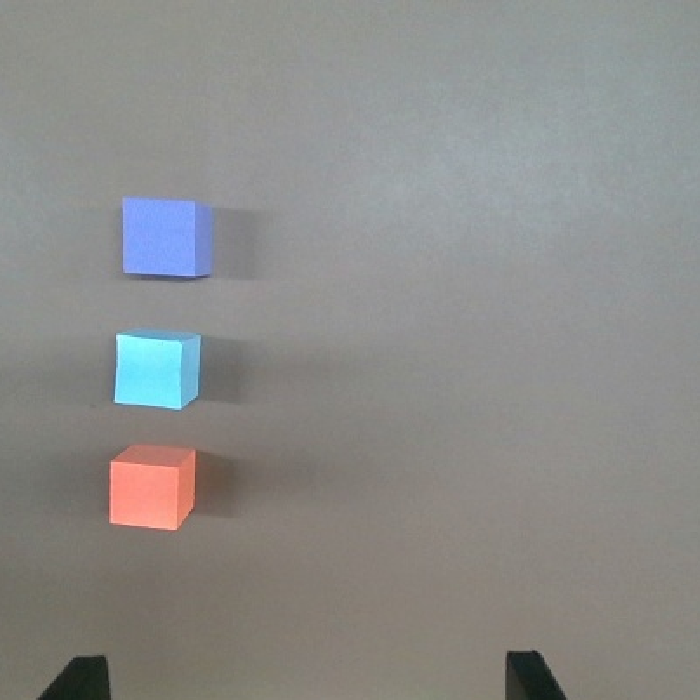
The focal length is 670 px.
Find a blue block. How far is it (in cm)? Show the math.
Pixel: (169, 233)
Edges: (124, 237), (212, 237)
Apparent size = 212 - 124 = 88 px
Real size ≈ 7.4 cm
Distance from the camera = focal length · real size / apparent size = 670 · 7.4 / 88 = 56.3 cm
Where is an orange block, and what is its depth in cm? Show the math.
Pixel: (150, 476)
Edges: (109, 484), (192, 488)
Apparent size = √((192 - 109)² + (488 - 484)²) = 83 px
Real size ≈ 7.5 cm
Distance from the camera = focal length · real size / apparent size = 670 · 7.5 / 83 = 60.5 cm
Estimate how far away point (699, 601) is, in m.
0.68
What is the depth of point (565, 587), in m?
0.68
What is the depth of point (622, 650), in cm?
69.4
